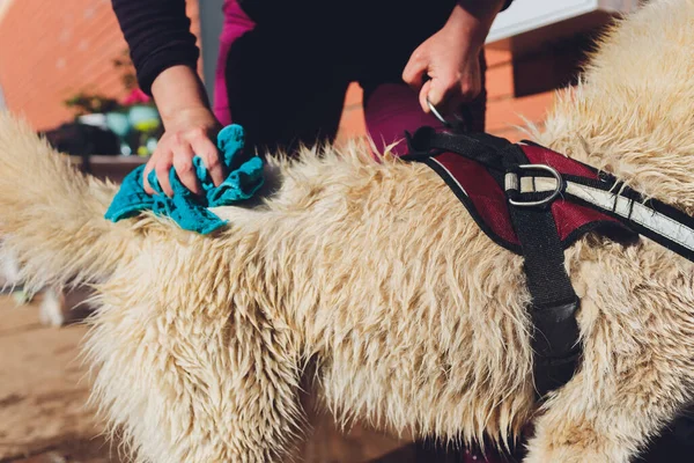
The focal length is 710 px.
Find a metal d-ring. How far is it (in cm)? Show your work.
Pixel: (544, 199)
Edge pixels: (525, 206), (553, 168)
Span in pixels = √((553 - 525)² + (206 - 168)²) = 47 px
True span ≈ 5.2 cm
Distance from the camera = focal length × true span / span in pixels = 710 × 5.2 / 47 = 78.6 cm
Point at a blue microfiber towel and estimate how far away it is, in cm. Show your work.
Pixel: (184, 197)
Edge pixels: (105, 217), (261, 166)
Span in pixels = √((261 - 105)² + (217 - 166)²) = 164 px
True span ≈ 18.8 cm
Distance from the camera = focal length × true span / span in pixels = 710 × 18.8 / 164 = 81.4 cm
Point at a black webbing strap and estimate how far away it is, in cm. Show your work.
Pixel: (536, 257)
Edge pixels: (469, 137), (575, 368)
Span in pixels = √((575 - 469)² + (368 - 137)²) = 254 px
True span ≈ 28.4 cm
Distance from the camera = focal length × true span / span in pixels = 710 × 28.4 / 254 = 79.4 cm
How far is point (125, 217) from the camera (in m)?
0.824
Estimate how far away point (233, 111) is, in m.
1.041
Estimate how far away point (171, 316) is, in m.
0.775
